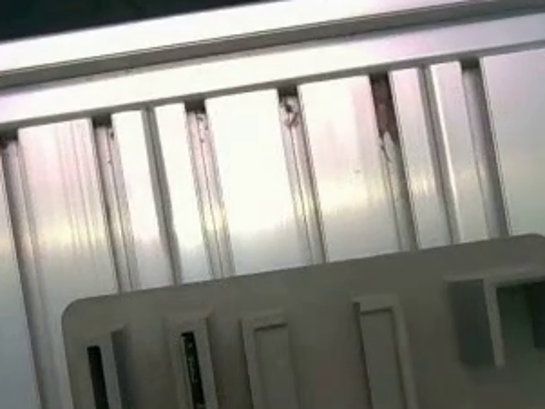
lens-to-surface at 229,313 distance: 28.8 centimeters.
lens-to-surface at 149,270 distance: 29.8 centimeters.
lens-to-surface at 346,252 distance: 30.3 centimeters.
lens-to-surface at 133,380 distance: 28.4 centimeters.
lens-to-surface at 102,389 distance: 26.8 centimeters.
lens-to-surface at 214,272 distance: 30.0 centimeters.
